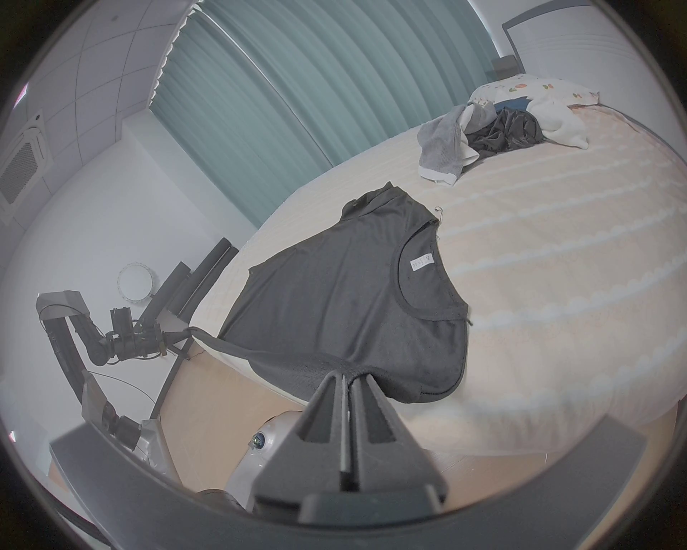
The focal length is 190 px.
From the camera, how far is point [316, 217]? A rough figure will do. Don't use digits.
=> Twenty-six inches.
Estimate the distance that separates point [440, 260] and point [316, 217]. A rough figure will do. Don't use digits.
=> Twenty inches.
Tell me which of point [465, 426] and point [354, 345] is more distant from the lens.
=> Point [354, 345].
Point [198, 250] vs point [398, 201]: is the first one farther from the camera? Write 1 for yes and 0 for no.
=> 1
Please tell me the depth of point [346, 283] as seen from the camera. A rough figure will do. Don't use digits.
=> Twelve inches.
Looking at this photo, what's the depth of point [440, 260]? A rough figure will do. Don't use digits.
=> Nine inches.
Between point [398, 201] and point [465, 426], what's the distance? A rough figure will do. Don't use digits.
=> Fifteen inches.
